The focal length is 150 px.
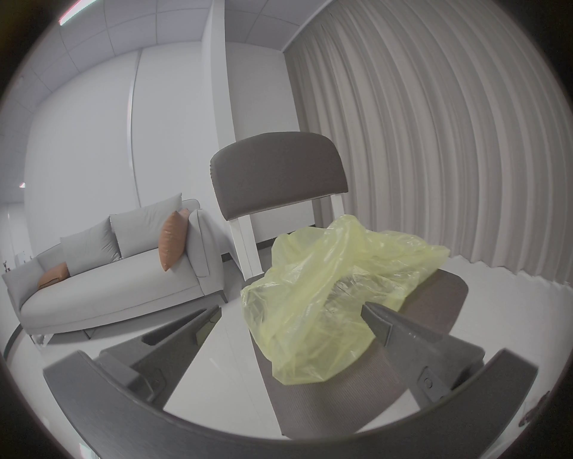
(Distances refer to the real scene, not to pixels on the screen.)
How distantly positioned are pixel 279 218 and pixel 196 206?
97.9cm

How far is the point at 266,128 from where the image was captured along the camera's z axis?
167.2 centimetres

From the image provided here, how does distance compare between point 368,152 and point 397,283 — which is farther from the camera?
point 368,152

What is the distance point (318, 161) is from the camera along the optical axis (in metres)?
0.429

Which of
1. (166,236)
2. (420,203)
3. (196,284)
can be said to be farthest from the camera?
(420,203)

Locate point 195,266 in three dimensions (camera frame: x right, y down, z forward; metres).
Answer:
(-0.531, 0.214, 0.809)

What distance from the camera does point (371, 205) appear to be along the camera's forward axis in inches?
55.29

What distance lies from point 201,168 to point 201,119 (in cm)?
54.5

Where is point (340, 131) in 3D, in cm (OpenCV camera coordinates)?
(57.1, -102.8, 139.9)

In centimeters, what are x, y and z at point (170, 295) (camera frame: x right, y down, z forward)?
(-67.3, 37.9, 72.2)

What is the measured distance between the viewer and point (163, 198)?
49.54 inches

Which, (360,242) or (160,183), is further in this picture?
(160,183)

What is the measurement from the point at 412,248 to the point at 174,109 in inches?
82.81

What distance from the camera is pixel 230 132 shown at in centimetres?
85.8

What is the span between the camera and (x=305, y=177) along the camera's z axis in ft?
1.383

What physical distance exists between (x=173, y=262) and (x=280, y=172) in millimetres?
724

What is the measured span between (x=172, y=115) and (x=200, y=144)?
1.561 ft

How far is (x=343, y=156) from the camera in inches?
57.26

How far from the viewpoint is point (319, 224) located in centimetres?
209.4

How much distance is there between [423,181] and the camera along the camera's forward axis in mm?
887

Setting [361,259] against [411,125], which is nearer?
[361,259]

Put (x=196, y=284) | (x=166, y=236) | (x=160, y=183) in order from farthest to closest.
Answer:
(x=160, y=183), (x=196, y=284), (x=166, y=236)

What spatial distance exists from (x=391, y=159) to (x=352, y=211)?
65.5 centimetres
